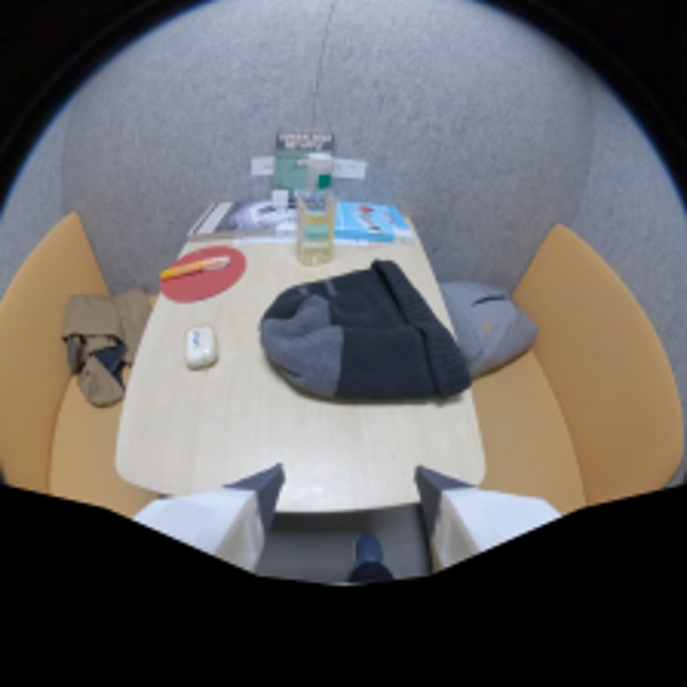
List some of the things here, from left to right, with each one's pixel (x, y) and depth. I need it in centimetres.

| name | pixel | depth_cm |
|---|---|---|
| red round coaster | [197, 286] | 40.4 |
| white earbud case | [200, 351] | 29.8 |
| magazine | [265, 219] | 54.6 |
| green sign | [289, 173] | 53.7 |
| clear plastic bottle | [317, 207] | 38.9 |
| blue book | [357, 222] | 56.8 |
| dark gray beanie | [372, 332] | 31.4 |
| gray bag | [489, 329] | 62.5 |

